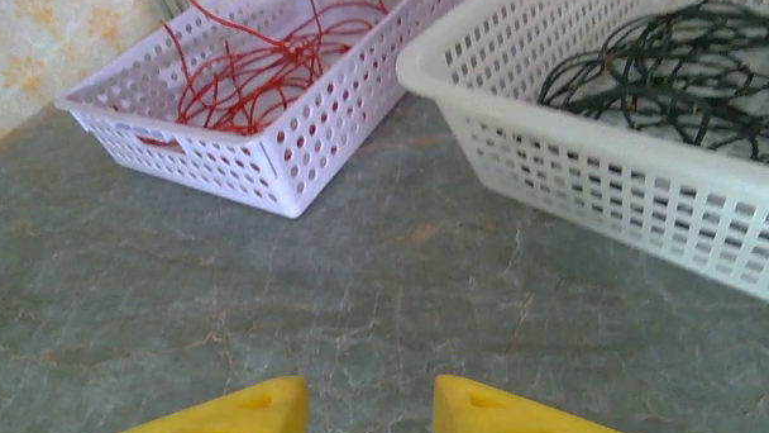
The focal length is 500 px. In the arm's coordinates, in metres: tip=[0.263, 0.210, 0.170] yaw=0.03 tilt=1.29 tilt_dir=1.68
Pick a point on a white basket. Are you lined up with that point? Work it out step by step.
White basket: pixel (686, 204)
Where the gripper would land, going straight down: below the picture
Gap right in the picture ≈ 0.121 m
Gap up in the picture ≈ 0.116 m
Picture right, in the arm's axes = (cos(yaw), sin(yaw)) = (cos(0.03), sin(0.03)) = (1.000, 0.030)
Picture up, in the arm's axes = (-sin(yaw), cos(yaw)) = (-0.030, 1.000)
Move = gap right · picture right + gap up · picture up = 0.121 · (1.000, 0.030) + 0.116 · (-0.030, 1.000) = (0.118, 0.120) m
Target = tip + move = (0.263, 0.210) + (0.118, 0.120) = (0.381, 0.330) m
Distance to move = √(0.118² + 0.120²) = 0.168 m
Lined up (within 0.02 m)? 0.168 ≥ 0.02, so no
